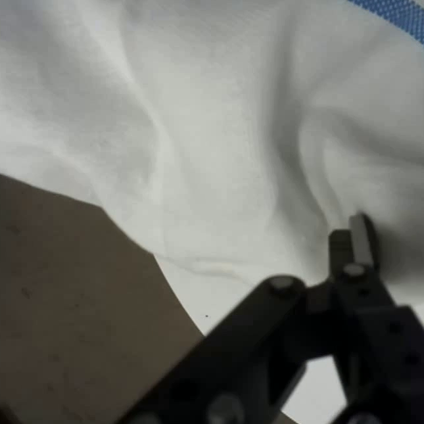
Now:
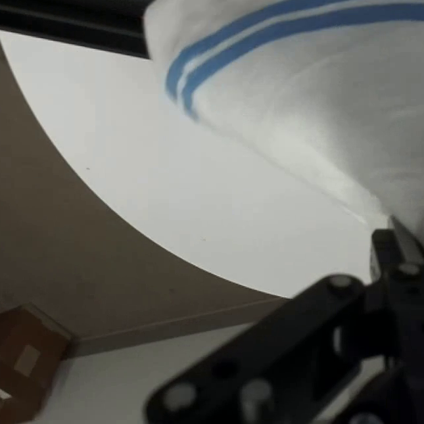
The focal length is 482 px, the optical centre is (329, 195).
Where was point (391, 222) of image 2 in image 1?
on the gripper
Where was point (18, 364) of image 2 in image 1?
out of view
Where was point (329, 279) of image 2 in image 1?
on the gripper
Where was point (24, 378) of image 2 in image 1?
out of view
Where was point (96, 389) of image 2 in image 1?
out of view
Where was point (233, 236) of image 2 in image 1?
hidden
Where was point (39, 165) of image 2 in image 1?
[153, 290]
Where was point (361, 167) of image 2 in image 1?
moved
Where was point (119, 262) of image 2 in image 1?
hidden
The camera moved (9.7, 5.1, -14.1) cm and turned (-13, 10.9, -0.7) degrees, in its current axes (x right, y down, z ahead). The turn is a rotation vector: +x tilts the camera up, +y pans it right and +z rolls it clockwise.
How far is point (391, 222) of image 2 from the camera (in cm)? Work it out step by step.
Match in image 1: it moves with the camera, so can't triangulate
Estimated depth ≈ 16.9 cm
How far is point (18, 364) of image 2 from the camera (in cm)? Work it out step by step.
Match in image 1: out of view, so can't triangulate
Estimated depth ≈ 205.6 cm
